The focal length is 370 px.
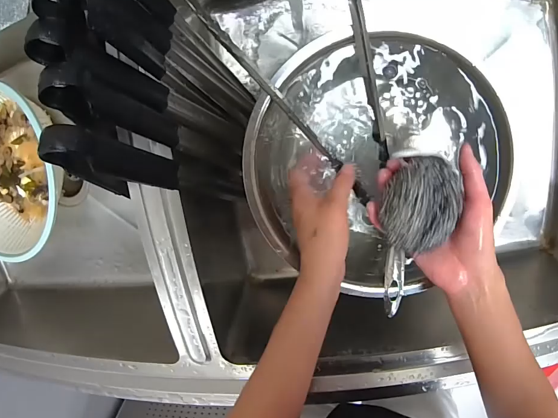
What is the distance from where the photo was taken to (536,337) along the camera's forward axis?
13.65 inches

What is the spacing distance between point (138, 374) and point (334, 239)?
0.30m

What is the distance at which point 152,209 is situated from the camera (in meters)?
0.33

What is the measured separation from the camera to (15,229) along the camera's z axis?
1.780ft

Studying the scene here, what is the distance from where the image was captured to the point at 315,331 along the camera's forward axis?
311mm

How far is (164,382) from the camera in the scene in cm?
40.9

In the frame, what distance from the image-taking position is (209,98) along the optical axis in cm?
32.9

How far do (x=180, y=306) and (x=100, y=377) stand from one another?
0.20 meters

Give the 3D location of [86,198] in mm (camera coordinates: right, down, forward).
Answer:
(-319, -19, 555)

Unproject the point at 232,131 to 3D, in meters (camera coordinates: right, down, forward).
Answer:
(-0.048, -0.080, 0.376)

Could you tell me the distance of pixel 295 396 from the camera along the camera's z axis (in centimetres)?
29.7

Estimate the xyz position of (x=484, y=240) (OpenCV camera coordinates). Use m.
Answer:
(0.167, 0.025, 0.269)

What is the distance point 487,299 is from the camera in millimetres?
268

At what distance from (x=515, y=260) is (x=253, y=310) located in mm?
430

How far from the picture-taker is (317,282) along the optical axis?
313 millimetres
